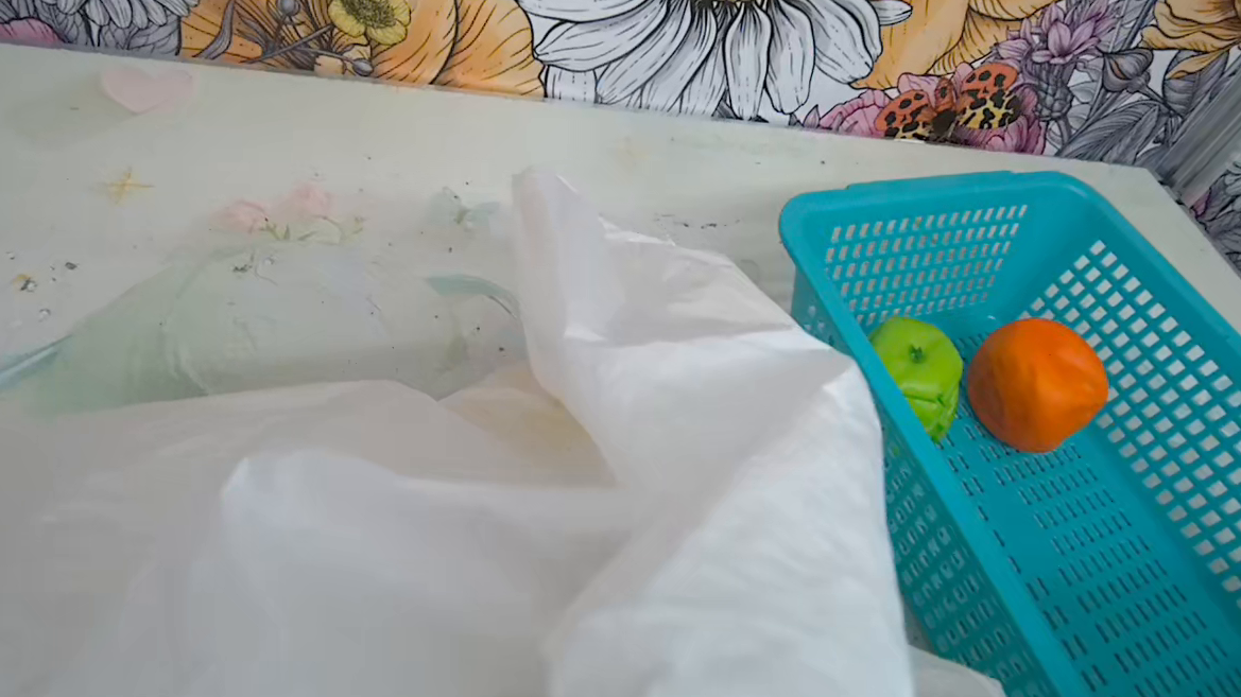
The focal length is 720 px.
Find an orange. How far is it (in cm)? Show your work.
Position in the image: (1036, 377)
Endpoints: (989, 429), (1080, 338)
Size in the image = sqrt((1080 - 989)**2 + (429 - 338)**2) = 129 px
Actual size ~ 7.7 cm
Distance = focal length * actual size / size in the image = 720 * 7.7 / 129 = 43.0 cm
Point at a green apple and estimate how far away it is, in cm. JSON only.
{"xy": [924, 359], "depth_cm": 40.4}
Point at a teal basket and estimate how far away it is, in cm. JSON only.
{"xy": [1192, 585], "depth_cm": 43.7}
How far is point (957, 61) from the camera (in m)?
0.665
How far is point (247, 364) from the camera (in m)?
0.380
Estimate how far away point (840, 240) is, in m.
0.435
